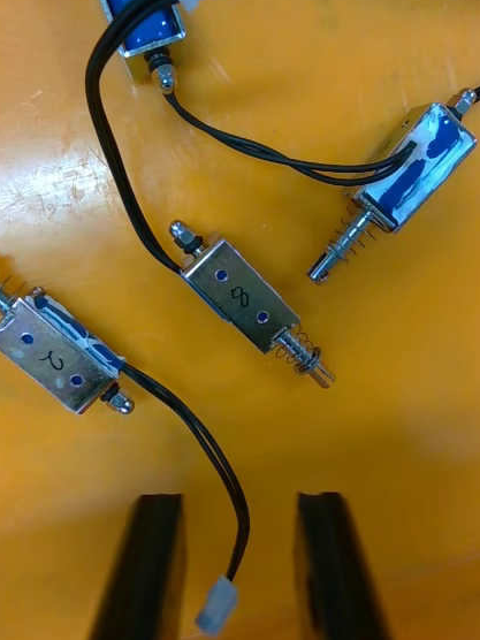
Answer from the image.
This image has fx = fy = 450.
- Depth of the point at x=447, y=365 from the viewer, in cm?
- The point at x=447, y=365 sits about 14 centimetres away.
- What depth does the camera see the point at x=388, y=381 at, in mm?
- Somewhere near 137 millimetres.
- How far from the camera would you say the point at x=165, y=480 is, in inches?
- 5 inches or so.
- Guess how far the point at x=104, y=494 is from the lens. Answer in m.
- The camera is 0.14 metres from the point at x=104, y=494.
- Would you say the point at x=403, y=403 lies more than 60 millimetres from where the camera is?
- yes
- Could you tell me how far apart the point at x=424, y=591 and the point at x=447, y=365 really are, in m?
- roughly 0.08 metres
